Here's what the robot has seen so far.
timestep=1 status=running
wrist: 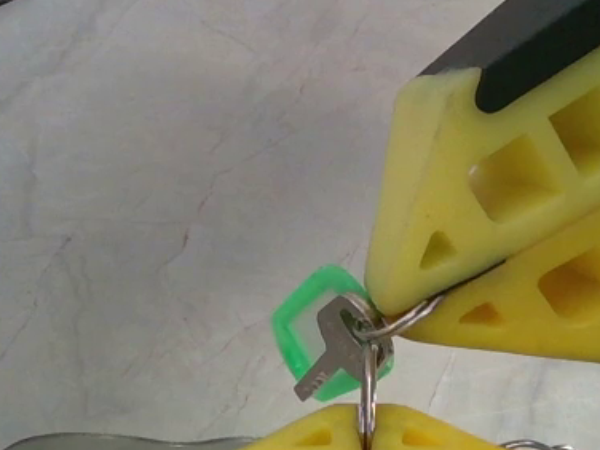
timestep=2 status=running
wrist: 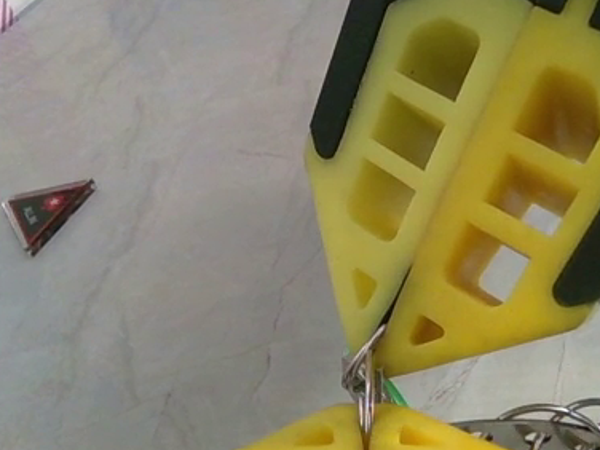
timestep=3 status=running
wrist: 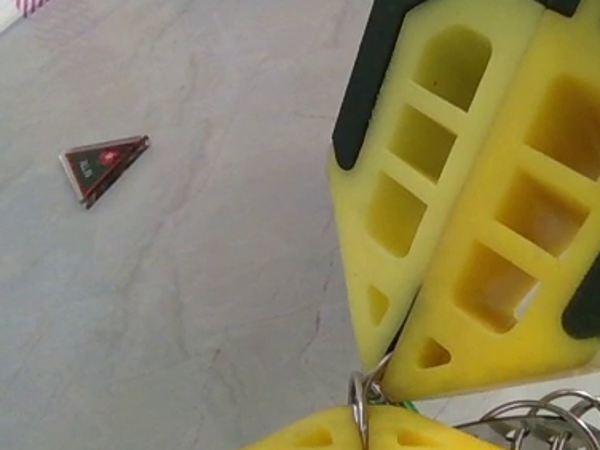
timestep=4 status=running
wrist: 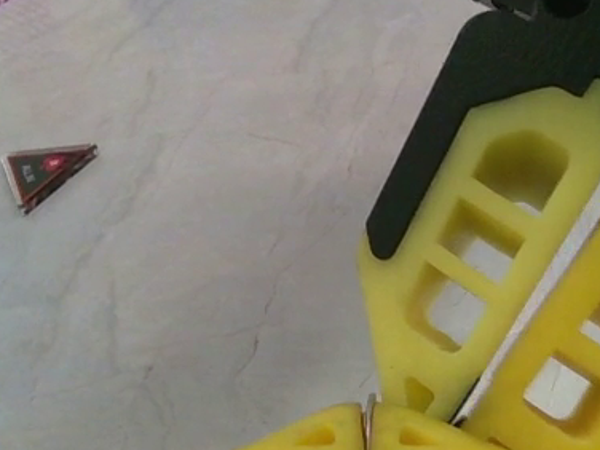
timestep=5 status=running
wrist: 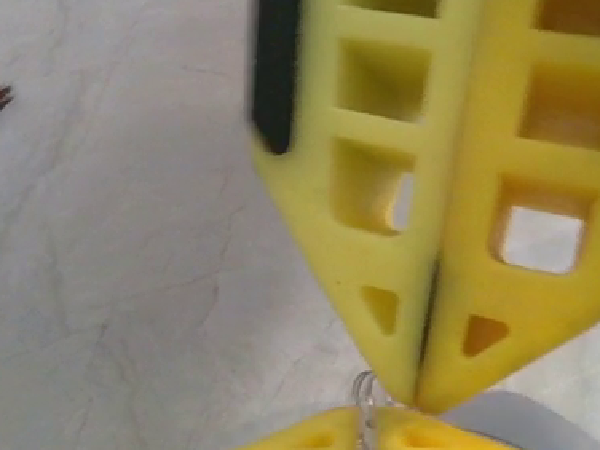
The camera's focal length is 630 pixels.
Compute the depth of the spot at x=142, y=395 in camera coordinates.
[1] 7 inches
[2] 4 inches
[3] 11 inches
[3] 11 inches

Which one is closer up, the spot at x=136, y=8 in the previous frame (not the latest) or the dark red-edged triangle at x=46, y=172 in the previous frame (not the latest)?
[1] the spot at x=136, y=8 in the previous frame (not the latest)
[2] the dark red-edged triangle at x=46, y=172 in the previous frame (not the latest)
[2] the dark red-edged triangle at x=46, y=172 in the previous frame (not the latest)

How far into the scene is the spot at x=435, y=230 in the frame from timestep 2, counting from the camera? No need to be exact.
4 inches

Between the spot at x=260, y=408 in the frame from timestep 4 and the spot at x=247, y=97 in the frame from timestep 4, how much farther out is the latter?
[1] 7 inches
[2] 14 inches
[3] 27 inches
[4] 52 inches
[1] 7 inches

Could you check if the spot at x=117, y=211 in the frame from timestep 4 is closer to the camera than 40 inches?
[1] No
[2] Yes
[2] Yes

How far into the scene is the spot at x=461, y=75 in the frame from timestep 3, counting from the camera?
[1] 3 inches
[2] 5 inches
[1] 3 inches

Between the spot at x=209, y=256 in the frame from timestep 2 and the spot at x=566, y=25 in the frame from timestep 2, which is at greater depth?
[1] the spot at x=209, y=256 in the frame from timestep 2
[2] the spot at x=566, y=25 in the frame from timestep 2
[1] the spot at x=209, y=256 in the frame from timestep 2

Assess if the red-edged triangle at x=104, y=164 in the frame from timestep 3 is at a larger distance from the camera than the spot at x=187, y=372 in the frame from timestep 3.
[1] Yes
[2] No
[1] Yes

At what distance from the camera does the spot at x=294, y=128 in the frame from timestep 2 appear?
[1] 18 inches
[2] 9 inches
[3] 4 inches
[1] 18 inches

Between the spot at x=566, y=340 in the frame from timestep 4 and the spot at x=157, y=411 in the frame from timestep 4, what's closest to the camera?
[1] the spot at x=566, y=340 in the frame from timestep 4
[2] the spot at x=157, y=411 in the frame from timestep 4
[1] the spot at x=566, y=340 in the frame from timestep 4

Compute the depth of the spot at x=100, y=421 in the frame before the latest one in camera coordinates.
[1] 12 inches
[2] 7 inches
[1] 12 inches

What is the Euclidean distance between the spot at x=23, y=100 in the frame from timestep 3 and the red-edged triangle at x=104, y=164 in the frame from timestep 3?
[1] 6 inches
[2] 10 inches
[1] 6 inches

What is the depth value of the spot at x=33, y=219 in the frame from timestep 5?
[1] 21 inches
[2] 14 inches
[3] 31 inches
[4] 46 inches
[2] 14 inches

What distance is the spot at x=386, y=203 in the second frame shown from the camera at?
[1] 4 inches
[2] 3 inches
[1] 4 inches

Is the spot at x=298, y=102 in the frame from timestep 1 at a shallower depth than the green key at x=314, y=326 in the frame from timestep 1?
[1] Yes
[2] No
[2] No

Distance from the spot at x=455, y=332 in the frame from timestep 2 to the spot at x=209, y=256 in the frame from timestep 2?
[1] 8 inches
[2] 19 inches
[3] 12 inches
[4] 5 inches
[3] 12 inches

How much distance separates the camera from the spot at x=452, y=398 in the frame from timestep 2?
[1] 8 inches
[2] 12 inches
[2] 12 inches

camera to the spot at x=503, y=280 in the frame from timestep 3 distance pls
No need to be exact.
3 inches

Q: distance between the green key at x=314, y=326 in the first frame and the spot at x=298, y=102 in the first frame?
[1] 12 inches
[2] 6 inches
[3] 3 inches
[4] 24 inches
[1] 12 inches

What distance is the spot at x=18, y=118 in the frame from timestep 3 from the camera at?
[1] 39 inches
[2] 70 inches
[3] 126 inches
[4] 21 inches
[4] 21 inches

